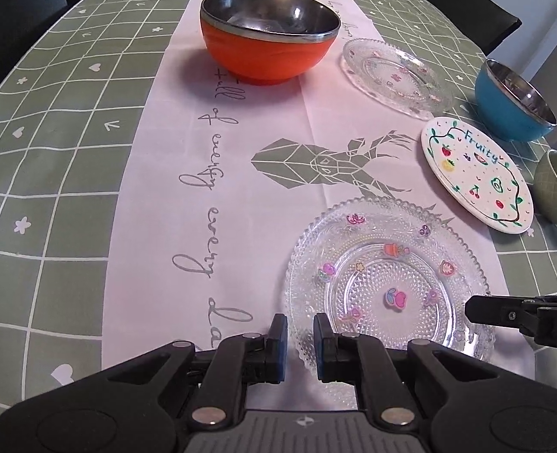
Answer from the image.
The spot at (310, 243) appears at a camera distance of 20.2 cm.
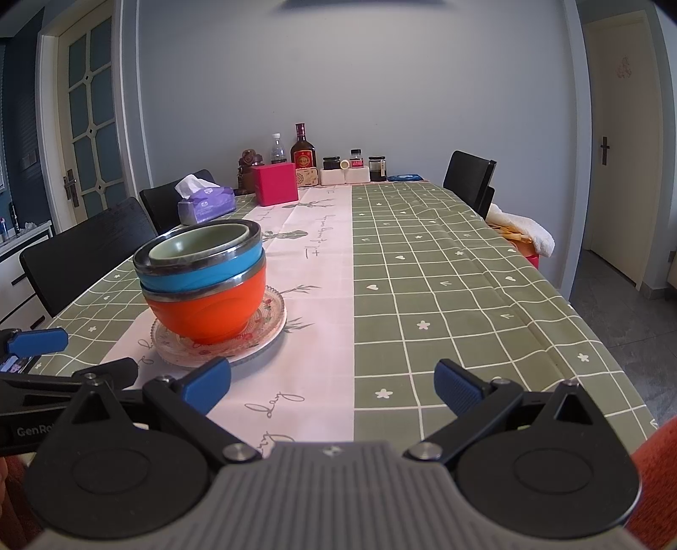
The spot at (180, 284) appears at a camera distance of 23.5 cm.
